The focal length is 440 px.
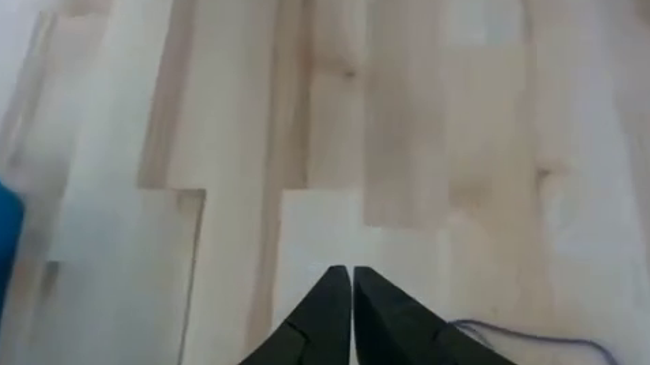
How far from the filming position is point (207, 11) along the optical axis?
296mm

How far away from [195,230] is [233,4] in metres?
0.155

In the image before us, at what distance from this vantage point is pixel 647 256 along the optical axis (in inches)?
8.25

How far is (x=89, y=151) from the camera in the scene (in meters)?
0.263

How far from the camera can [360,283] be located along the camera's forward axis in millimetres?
93

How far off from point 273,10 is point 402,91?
4.06 inches

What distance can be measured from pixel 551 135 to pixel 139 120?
235mm

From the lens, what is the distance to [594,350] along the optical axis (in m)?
0.196

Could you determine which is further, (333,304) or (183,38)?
(183,38)

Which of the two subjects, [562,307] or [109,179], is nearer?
[562,307]

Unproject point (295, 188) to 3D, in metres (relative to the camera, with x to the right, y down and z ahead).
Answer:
(-0.017, 0.004, 0.241)

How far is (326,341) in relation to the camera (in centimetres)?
6.6

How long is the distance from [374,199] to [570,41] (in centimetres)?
14.6

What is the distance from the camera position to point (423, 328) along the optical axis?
0.071 m

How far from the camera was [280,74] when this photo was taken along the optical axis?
0.270 meters

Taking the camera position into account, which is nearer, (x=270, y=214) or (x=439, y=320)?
(x=439, y=320)

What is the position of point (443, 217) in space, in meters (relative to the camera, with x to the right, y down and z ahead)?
(0.060, 0.018, 0.227)
